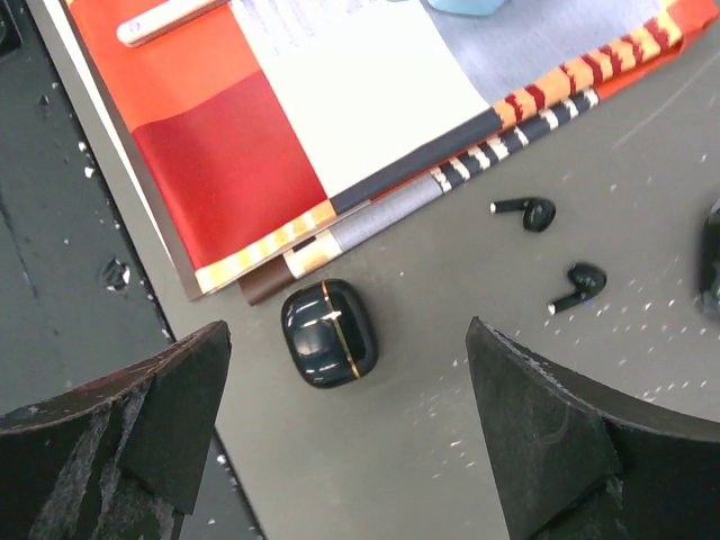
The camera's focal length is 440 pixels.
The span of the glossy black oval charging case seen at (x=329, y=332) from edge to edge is 0.042 m.
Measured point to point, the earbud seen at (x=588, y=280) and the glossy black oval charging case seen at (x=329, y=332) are 0.132 m apart.
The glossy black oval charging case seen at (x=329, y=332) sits 0.218 m from the camera.
